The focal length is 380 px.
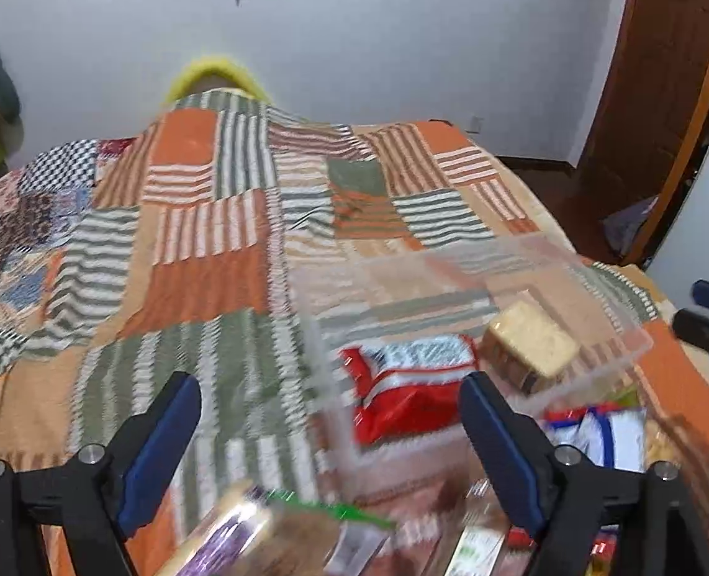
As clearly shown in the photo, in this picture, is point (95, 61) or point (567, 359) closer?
point (567, 359)

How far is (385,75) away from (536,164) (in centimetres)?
116.9

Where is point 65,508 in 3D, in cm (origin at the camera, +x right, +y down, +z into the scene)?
(-5.4, 4.3, 4.8)

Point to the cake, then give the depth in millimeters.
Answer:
[529, 336], 286 millimeters

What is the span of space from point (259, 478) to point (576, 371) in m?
0.286

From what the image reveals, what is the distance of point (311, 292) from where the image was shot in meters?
0.384

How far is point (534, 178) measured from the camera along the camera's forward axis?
2006 millimetres

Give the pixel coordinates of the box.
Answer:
[634,336]

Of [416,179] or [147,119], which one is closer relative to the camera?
[416,179]

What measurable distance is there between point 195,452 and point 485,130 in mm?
2020

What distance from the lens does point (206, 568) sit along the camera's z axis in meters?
0.169

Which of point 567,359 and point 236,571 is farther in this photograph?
point 567,359

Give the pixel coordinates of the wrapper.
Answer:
[262, 562]

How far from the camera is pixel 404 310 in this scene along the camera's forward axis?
0.358m

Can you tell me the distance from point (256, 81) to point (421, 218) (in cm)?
113.2

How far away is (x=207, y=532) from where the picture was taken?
0.187m

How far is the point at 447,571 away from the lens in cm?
16.3

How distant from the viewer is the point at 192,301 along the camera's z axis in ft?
1.184

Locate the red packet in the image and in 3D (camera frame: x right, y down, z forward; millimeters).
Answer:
[405, 388], at (35, 69, 254)

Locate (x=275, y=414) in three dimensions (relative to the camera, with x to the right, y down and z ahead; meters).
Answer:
(-0.060, 0.098, 0.279)

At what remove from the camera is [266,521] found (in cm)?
20.3
